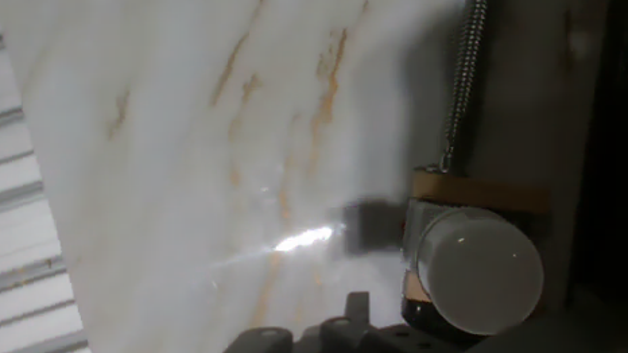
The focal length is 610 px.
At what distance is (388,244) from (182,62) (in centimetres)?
16.3

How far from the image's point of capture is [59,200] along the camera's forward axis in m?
0.376

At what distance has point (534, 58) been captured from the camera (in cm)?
35.3

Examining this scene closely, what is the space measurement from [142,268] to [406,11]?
21.8 centimetres

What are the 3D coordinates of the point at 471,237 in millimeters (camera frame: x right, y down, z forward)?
(65, 25, 248)

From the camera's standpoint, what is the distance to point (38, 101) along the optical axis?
37.7 cm

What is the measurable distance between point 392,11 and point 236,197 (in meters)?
0.145

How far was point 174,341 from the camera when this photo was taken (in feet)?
1.210

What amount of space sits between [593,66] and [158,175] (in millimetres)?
267

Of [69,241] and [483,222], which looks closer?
[483,222]

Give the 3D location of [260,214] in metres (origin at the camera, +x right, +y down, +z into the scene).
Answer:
(-0.031, 0.023, 0.365)

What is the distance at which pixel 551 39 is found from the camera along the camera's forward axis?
353 millimetres

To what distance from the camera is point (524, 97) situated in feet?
1.161

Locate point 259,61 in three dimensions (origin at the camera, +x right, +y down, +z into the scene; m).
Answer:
(-0.032, -0.069, 0.366)

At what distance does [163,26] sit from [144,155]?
0.078 metres

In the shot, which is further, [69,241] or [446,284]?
[69,241]

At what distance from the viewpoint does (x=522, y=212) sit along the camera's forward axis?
33.2 centimetres

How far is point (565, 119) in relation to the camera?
1.155 ft

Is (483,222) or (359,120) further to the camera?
(359,120)

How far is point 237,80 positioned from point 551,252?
8.38 inches

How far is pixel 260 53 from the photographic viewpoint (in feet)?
1.200

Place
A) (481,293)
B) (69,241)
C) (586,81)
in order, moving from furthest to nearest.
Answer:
(69,241)
(586,81)
(481,293)

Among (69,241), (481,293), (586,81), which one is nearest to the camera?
(481,293)
